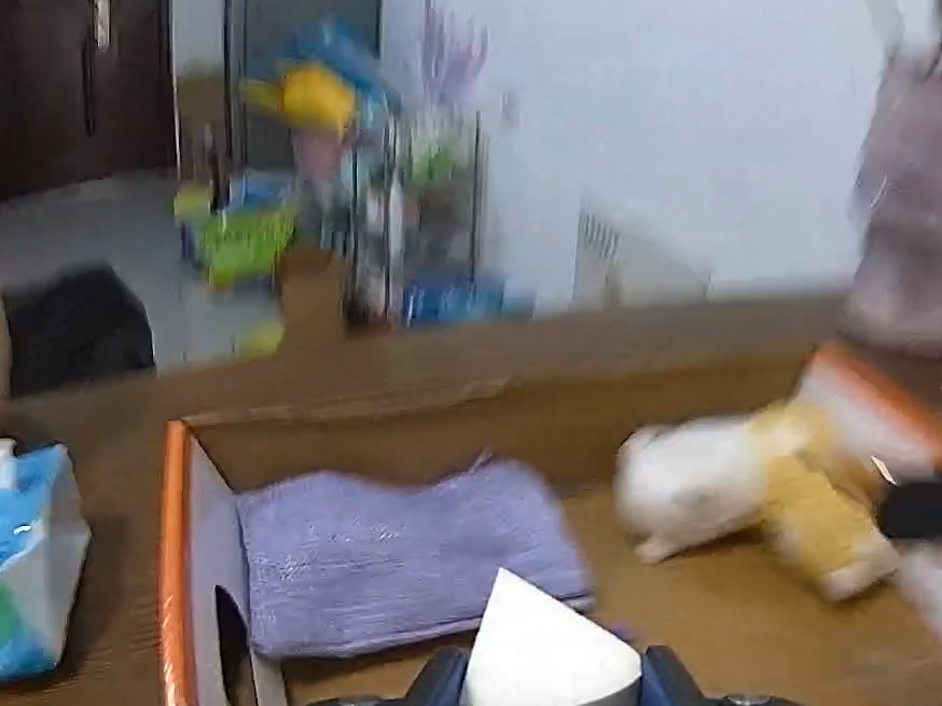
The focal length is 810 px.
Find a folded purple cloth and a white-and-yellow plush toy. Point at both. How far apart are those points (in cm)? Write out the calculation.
Folded purple cloth: pixel (398, 558), depth: about 31.1 cm
White-and-yellow plush toy: pixel (753, 504), depth: about 36.4 cm
Difference in the image plane: about 15.4 cm
Depth difference = 36.4 - 31.1 = 5.3 cm
Total distance = sqrt(difference in the image plane^2 + depth difference^2) = sqrt(15.4^2 + 5.3^2) = 16.3 cm
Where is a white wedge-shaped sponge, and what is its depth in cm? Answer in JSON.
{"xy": [544, 682], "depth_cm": 14.3}
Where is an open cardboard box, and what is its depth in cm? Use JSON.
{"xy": [179, 568], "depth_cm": 23.9}
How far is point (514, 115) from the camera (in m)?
1.753
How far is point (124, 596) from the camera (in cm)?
32.2
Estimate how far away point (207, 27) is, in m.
3.581
